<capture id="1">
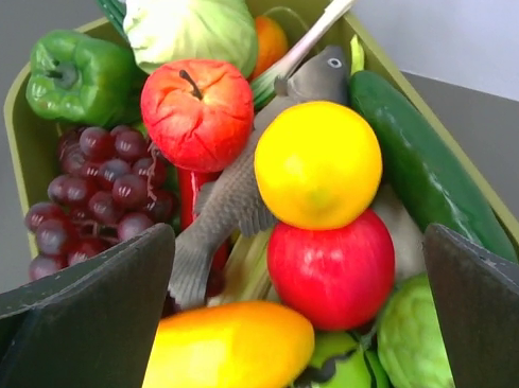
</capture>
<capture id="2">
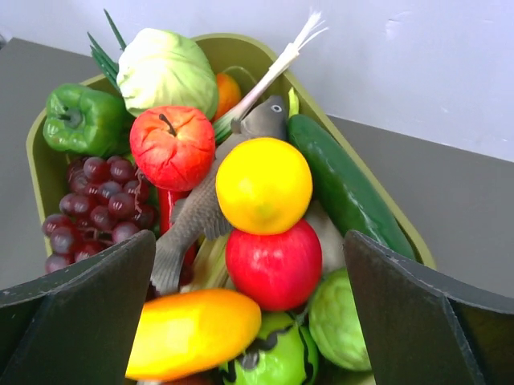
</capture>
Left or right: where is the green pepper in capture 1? left
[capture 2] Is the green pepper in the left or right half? left
